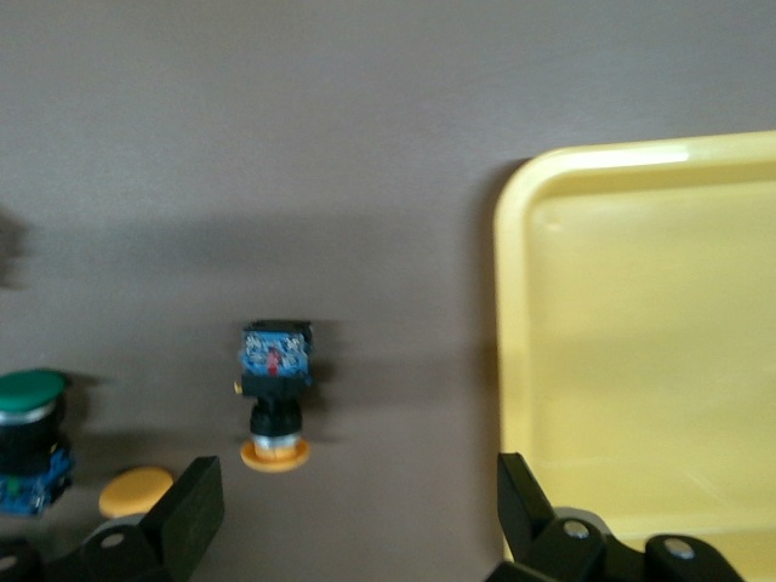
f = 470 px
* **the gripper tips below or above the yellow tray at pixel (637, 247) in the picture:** below
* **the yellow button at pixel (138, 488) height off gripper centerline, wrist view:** down 6.9 centimetres
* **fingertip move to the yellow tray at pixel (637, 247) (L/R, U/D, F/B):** right 15.1 centimetres, up 7.3 centimetres, forward 10.8 centimetres
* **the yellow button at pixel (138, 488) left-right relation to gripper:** left
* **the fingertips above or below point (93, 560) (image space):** above
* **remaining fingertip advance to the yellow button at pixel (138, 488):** 10.7 centimetres
